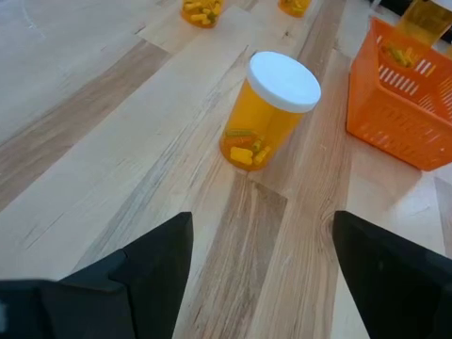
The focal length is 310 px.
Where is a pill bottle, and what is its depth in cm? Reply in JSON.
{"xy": [279, 95], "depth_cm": 16.0}
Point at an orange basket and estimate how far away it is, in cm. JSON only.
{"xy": [415, 116], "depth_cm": 23.7}
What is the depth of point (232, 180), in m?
0.20
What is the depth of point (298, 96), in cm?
16.6
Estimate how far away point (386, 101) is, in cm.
23.7
